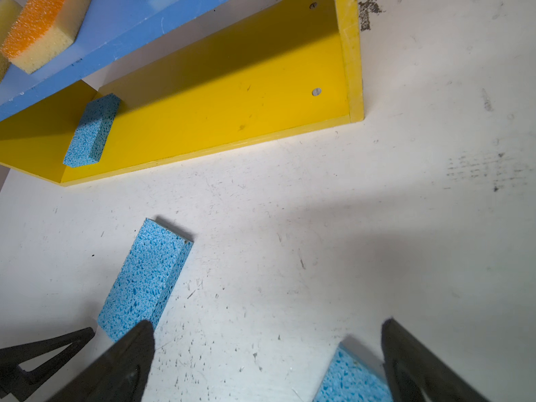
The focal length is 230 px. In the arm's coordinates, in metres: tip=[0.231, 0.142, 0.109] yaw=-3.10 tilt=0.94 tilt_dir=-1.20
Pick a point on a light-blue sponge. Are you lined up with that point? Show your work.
Light-blue sponge: pixel (351, 386)
Going straight down, the gripper lands at: (320, 321)
Gap right in the image ~ 0.021 m
Gap up in the image ~ -0.034 m
Image right, in the arm's axes = (cos(yaw), sin(yaw)) = (cos(-3.10), sin(-3.10)) = (-0.999, -0.042)
Image up, in the arm's axes = (-sin(yaw), cos(yaw)) = (0.042, -0.999)
Move = gap right * image right + gap up * image up = 0.021 * (-0.999, -0.042) + (-0.034) * (0.042, -0.999) = (-0.022, 0.033) m
New position = tip + move = (0.231, 0.142) + (-0.022, 0.033) = (0.209, 0.175) m
Length of the move = sqrt((-0.022)**2 + 0.033**2) = 0.040 m
Lined up (within 0.02 m)? 0.040 >= 0.02, so no
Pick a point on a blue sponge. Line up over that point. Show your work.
Blue sponge: pixel (136, 301)
Going straight down, the gripper lands at: (320, 321)
Gap right in the image ~ -0.196 m
Gap up in the image ~ 0.013 m
Image right, in the arm's axes = (cos(yaw), sin(yaw)) = (cos(-3.10), sin(-3.10)) = (-0.999, -0.042)
Image up, in the arm's axes = (-sin(yaw), cos(yaw)) = (0.042, -0.999)
Move = gap right * image right + gap up * image up = -0.196 * (-0.999, -0.042) + 0.013 * (0.042, -0.999) = (0.196, -0.005) m
New position = tip + move = (0.231, 0.142) + (0.196, -0.005) = (0.427, 0.137) m
Length of the move = sqrt(0.196**2 + (-0.005)**2) = 0.196 m
Lined up to begin with (within 0.02 m)? 0.196 >= 0.02, so no
